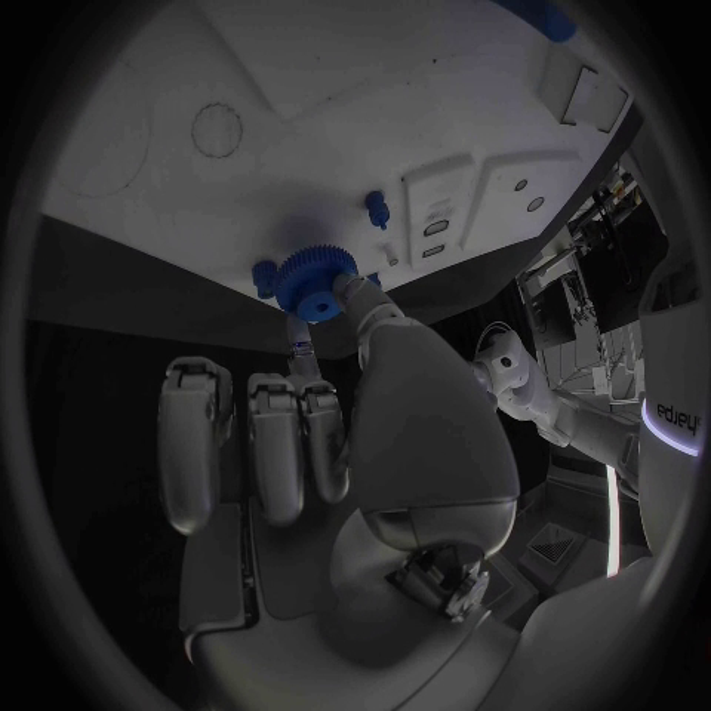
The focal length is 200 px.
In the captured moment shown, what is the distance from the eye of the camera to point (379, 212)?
0.12 metres

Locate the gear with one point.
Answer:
(313, 273)

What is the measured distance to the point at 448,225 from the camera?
0.15 meters

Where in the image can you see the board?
(178, 89)

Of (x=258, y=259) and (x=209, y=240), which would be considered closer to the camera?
(x=209, y=240)

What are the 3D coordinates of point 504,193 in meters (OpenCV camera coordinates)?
(0.133, -0.112, 0.119)

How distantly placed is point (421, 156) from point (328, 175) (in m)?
0.06

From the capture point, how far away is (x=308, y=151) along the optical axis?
0.262ft

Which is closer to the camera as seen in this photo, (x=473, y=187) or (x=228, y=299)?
(x=473, y=187)

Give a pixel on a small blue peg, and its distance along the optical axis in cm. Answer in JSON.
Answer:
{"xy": [378, 212], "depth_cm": 11.7}

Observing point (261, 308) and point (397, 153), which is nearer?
point (397, 153)

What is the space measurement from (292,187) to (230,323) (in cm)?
18.2

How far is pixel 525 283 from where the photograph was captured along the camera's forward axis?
104.0cm

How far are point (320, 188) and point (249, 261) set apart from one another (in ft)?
0.24

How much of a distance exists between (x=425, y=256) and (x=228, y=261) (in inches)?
7.49

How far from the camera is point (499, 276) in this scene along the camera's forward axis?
350mm

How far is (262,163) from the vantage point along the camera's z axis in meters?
0.08

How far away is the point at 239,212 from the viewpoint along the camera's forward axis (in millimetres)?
97

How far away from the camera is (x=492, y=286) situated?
405 millimetres

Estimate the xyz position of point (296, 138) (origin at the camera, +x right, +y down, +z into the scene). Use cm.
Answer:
(-2.5, -8.3, 7.1)
